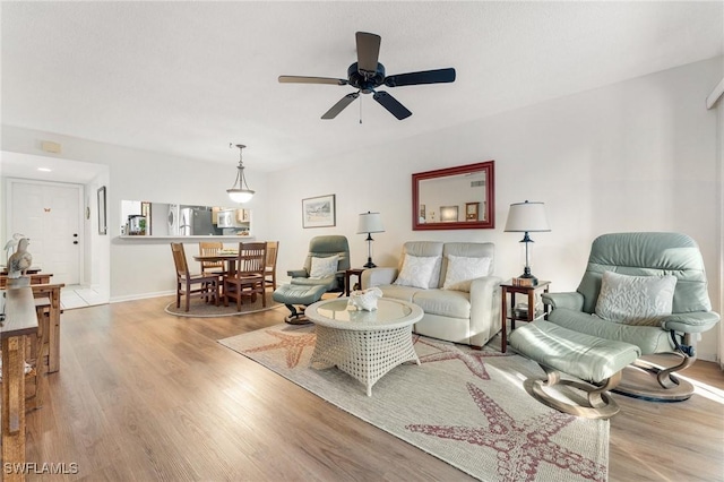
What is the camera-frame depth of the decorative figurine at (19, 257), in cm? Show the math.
Edge pixels: (29, 239), (10, 278)
True span across the line of sight ≈ 32.9 cm
Span in pixels = sqrt((29 - 10)^2 + (278 - 239)^2) = 43 px
Focal length ≈ 310 px
Depth = focal length * true span / span in pixels = 310 * 32.9 / 43 = 237.2 cm
